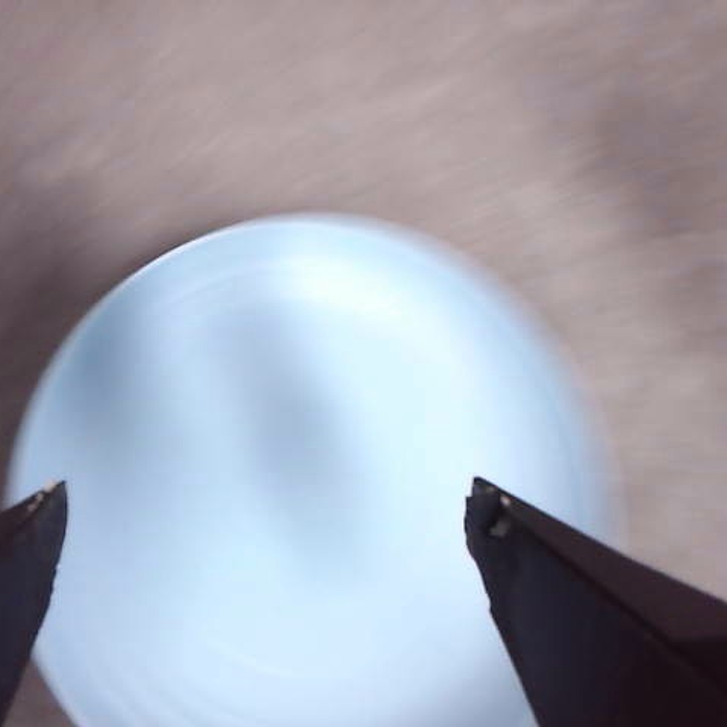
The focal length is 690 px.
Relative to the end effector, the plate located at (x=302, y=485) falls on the right.
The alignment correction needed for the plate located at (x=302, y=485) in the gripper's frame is 1.3 cm right and 5.7 cm down.
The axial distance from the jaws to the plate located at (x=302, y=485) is 10.3 cm.
